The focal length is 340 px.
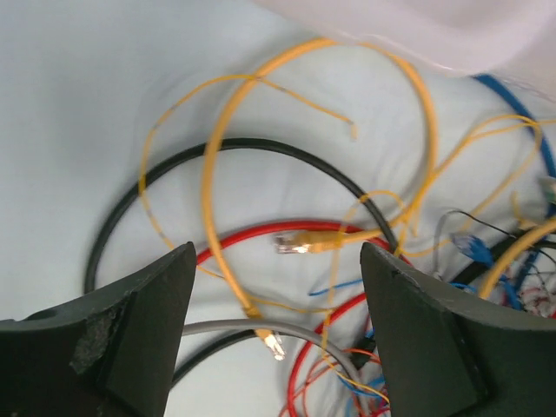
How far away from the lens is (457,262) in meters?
0.272

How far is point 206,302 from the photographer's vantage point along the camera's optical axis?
220 millimetres

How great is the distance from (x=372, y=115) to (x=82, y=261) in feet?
0.634

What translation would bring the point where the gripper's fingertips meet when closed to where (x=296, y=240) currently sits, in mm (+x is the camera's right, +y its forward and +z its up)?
(12, 69, -1)

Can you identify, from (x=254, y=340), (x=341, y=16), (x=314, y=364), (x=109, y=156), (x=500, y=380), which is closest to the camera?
(x=500, y=380)

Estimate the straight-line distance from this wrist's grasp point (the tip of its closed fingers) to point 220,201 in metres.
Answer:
0.068

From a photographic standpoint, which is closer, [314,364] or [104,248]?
[104,248]

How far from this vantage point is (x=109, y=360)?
2.97 inches

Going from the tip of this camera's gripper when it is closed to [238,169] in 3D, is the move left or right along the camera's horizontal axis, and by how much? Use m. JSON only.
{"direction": "left", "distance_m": 0.023}

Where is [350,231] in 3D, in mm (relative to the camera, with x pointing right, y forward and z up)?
(47, 231, -14)

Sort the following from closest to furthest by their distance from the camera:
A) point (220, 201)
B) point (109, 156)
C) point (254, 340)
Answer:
point (109, 156)
point (220, 201)
point (254, 340)

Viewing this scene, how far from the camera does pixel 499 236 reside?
0.275 metres

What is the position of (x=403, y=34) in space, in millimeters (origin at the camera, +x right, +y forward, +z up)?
(35, 96, 51)

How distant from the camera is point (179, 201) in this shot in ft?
0.641

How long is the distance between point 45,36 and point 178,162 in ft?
0.266

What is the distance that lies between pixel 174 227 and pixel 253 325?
0.078m

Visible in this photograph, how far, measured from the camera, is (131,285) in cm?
9.7

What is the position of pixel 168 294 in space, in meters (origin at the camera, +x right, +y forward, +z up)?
(-0.037, 0.113, -0.028)

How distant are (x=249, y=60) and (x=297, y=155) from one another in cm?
5.8

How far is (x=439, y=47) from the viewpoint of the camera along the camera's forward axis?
101mm

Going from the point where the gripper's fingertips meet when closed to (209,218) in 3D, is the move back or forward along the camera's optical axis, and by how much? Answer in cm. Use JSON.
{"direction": "forward", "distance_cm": 4.2}

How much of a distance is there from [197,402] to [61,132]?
0.198 m

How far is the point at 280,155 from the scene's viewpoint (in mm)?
205

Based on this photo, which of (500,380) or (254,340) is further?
(254,340)

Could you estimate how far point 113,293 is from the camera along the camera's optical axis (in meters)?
0.091

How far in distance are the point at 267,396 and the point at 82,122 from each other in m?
0.227

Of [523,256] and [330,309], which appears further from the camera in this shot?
[523,256]
